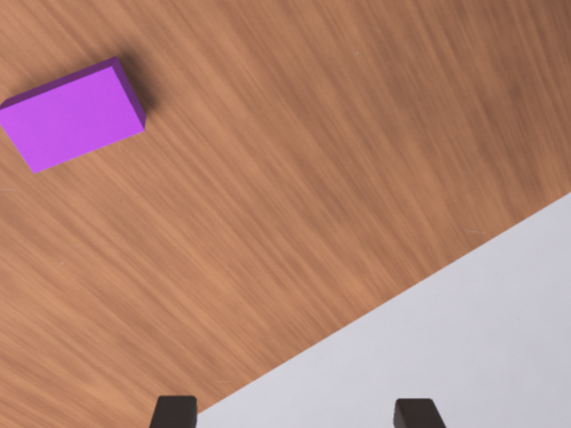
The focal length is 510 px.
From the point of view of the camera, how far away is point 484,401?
1.601m

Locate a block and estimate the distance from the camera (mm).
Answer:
(72, 115), 174 mm

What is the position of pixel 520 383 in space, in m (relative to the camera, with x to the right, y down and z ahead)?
(0.726, 0.526, 1.588)

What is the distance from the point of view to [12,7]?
16.7 centimetres

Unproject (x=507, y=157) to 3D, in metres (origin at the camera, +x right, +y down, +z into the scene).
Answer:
(0.099, -0.025, 0.232)

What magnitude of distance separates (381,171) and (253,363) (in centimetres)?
12.3

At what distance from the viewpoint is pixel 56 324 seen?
9.22 inches

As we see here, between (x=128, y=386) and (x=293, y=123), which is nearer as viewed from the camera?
(x=293, y=123)

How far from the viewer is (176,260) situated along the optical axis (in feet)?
0.749

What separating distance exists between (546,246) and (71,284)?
1.326 m

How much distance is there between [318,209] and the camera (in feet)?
0.749

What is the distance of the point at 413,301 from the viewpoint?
1.328m

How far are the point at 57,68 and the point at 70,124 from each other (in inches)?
0.85

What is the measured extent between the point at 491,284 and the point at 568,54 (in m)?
1.236

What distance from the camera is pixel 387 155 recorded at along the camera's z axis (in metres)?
0.220

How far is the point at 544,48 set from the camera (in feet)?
0.686

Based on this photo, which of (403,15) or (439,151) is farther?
(439,151)
